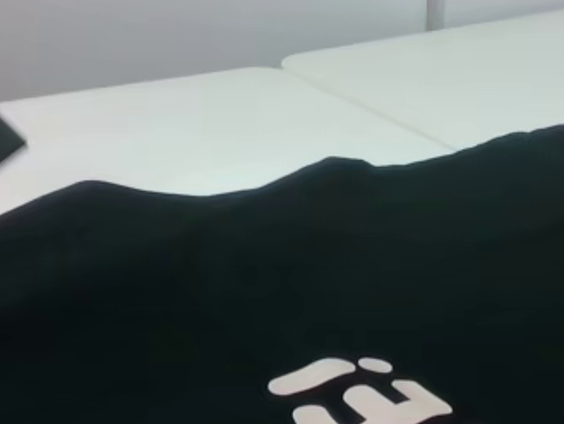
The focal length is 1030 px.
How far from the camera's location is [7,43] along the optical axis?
2.667 ft

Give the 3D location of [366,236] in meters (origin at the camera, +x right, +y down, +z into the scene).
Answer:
(0.042, 0.012, 0.524)

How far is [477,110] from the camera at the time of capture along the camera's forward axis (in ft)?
2.36

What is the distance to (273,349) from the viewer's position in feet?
1.40

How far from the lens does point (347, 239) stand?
0.52 m

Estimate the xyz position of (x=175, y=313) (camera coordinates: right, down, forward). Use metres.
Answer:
(-0.046, 0.044, 0.456)

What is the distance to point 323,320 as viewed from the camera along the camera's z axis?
0.45 metres

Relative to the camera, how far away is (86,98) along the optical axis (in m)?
0.77

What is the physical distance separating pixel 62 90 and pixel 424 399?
20.95 inches

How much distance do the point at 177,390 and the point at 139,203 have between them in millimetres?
177

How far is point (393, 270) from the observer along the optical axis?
0.49 m

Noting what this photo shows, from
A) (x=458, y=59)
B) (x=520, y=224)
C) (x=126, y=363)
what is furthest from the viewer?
(x=458, y=59)

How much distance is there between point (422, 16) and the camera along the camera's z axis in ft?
3.14

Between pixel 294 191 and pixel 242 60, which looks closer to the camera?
pixel 294 191

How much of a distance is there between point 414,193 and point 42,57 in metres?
0.38

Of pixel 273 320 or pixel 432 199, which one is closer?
pixel 273 320

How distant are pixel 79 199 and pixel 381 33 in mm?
461

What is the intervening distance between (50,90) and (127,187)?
28.7cm

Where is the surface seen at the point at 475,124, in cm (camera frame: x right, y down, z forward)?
(13.0, -5.9, 69.1)

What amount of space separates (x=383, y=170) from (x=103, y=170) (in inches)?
6.55

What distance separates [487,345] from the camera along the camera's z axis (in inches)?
16.67

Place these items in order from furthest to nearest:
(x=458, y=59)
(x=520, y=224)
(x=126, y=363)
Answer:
(x=458, y=59), (x=520, y=224), (x=126, y=363)

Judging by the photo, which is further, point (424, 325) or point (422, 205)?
point (422, 205)
